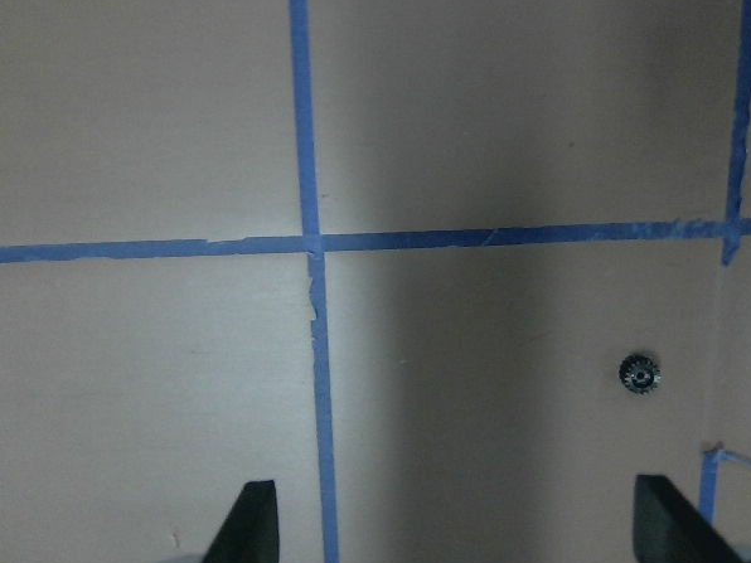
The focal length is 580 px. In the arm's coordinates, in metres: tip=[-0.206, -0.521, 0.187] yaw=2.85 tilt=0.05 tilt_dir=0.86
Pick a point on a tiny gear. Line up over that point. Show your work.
Tiny gear: at (639, 373)
Spot straight below the gripper: (436, 322)
Offset right in the picture ≈ 0.123 m
Offset up in the picture ≈ -0.033 m
Picture right, in the arm's axes = (cos(yaw), sin(yaw)) = (cos(2.85), sin(2.85)) = (-0.958, 0.287)
Picture up, in the arm's axes = (-sin(yaw), cos(yaw)) = (-0.287, -0.958)
Move = offset right · picture right + offset up · picture up = 0.123 · (-0.958, 0.287) + (-0.033) · (-0.287, -0.958) = (-0.108, 0.067) m
Goal = tip + move = (-0.206, -0.521) + (-0.108, 0.067) = (-0.314, -0.454) m
Distance to move = √((-0.108)² + 0.067²) = 0.127 m
Lined up before moving (within 0.02 m)? 0.127 ≥ 0.02, so no
